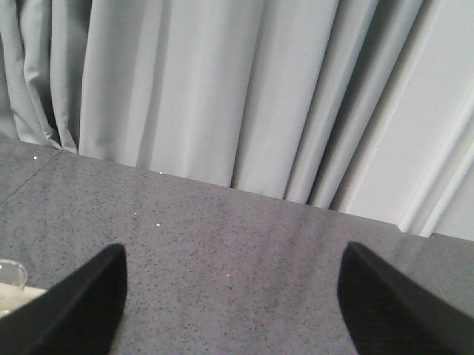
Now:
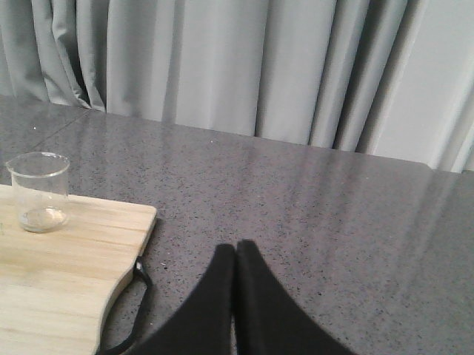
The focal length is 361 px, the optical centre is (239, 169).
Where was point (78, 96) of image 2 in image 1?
[49, 137]
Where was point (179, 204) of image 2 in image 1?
[145, 289]
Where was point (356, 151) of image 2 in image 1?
[330, 208]
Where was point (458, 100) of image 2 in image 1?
[431, 168]
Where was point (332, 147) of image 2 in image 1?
[307, 203]
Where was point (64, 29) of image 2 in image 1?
[36, 73]
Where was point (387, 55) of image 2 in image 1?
[366, 120]
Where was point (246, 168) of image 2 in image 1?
[218, 233]
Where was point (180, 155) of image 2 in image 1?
[151, 216]
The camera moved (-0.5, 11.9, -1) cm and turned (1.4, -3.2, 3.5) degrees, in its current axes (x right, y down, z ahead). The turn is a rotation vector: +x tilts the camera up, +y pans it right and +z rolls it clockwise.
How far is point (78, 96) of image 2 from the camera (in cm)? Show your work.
In image 1: (49, 137)
Lens distortion: small
Without the rotation = (49, 137) rotated by (-1.4, 3.2, -3.5) degrees = (73, 157)
Shift in y = 157 - 96 = 61 px
Pixels from centre = 157 - 169 = -12 px
Depth = (focal length * move down - pixels from centre * move ahead) / shift = (361 * 11.9 - (-12) * (-1)) / 61 = (4295.9 - 12) / 61 = 4283.9 / 61 = 70.2 cm
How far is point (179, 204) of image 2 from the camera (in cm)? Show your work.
In image 1: (145, 289)
Lens distortion: small
Without the rotation = (145, 289) rotated by (-1.4, 3.2, -3.5) degrees = (173, 302)
Shift in y = 302 - 204 = 98 px
Pixels from centre = 302 - 169 = 133 px
Depth = (focal length * move down - pixels from centre * move ahead) / shift = (361 * 11.9 - 133 * (-1)) / 98 = (4295.9 - (-133)) / 98 = 4428.9 / 98 = 45.2 cm
